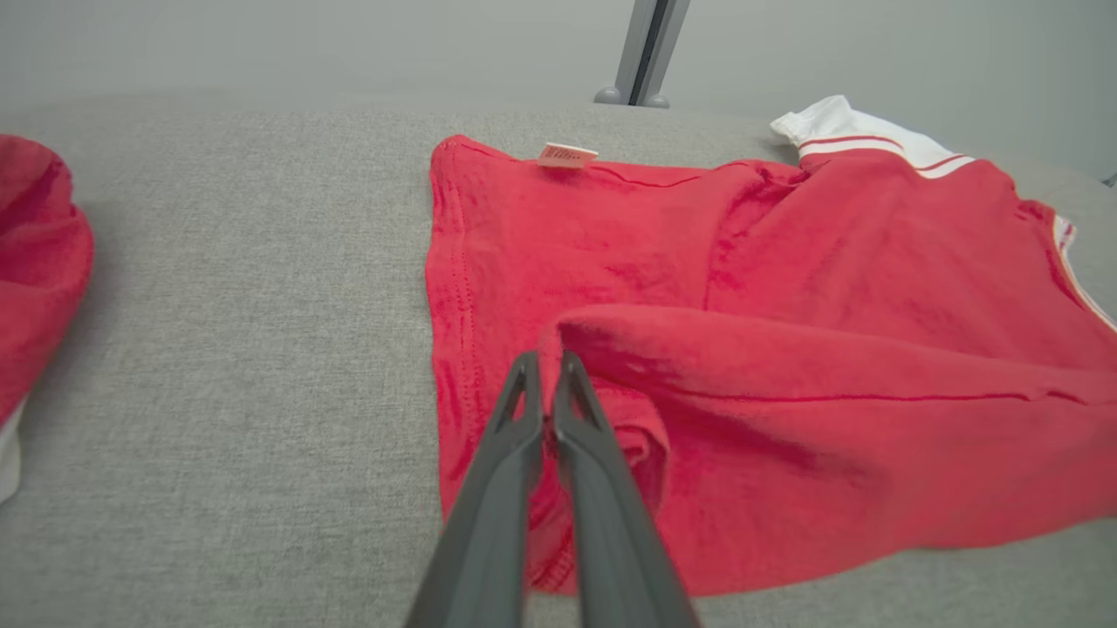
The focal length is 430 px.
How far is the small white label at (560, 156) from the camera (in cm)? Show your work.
Real size: about 2.5 cm
Endpoints: (540, 153), (588, 161)
Size in pixels = sqrt((588 - 540)^2 + (161 - 153)^2) = 49 px
Distance from the camera = focal length * real size / size in pixels = 430 * 2.5 / 49 = 21.9 cm
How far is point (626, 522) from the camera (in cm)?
6.2
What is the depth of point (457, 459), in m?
0.14
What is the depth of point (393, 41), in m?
0.53
